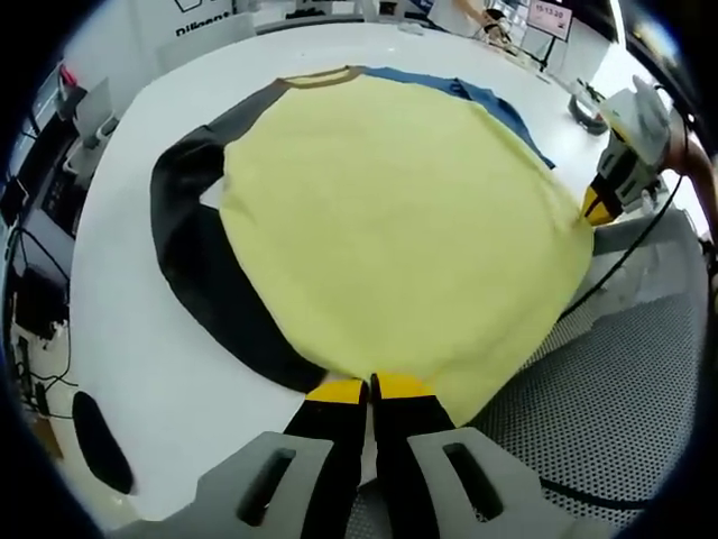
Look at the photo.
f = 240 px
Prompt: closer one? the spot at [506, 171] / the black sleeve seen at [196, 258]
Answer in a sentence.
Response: For the spot at [506, 171] versus the black sleeve seen at [196, 258], closer to the camera is the black sleeve seen at [196, 258].

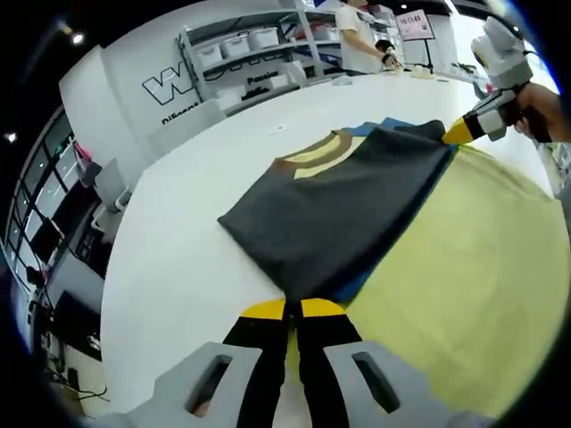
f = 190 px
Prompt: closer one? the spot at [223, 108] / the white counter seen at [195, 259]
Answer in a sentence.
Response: For the spot at [223, 108] versus the white counter seen at [195, 259], closer to the camera is the white counter seen at [195, 259].

